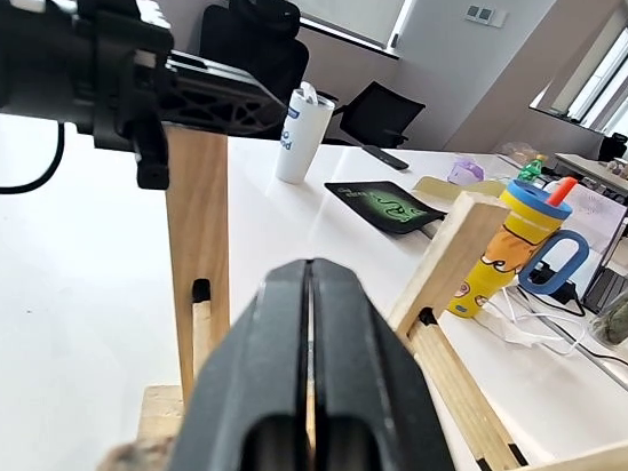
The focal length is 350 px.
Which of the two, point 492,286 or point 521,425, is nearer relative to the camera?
point 521,425

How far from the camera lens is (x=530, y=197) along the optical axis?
1.476ft

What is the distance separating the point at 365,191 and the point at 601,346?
53.6 cm

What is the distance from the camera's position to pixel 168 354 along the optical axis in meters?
0.31

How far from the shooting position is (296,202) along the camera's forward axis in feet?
2.21

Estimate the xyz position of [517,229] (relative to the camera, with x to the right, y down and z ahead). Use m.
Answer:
(0.263, -0.007, 0.461)

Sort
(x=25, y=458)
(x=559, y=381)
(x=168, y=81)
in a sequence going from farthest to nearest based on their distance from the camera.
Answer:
(x=559, y=381)
(x=25, y=458)
(x=168, y=81)

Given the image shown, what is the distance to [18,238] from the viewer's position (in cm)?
36.8

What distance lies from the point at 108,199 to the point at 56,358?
261 millimetres

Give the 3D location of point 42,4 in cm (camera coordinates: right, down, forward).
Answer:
(-11.8, -10.1, 15.2)

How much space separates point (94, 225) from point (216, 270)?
1.017 ft

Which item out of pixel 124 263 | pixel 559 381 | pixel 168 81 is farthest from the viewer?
pixel 559 381

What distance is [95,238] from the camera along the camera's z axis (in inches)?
16.01

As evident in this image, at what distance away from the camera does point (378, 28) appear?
8.102ft

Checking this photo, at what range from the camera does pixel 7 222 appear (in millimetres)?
381

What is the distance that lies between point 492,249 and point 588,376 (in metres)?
0.26

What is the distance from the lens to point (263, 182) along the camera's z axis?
695mm

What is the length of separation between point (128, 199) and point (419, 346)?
44.5 cm

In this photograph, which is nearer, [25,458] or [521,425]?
[25,458]

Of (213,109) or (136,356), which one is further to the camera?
(136,356)

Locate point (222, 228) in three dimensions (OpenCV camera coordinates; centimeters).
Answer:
(-5.2, -0.4, 19.7)

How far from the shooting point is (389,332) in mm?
72

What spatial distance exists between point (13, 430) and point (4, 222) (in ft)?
0.83
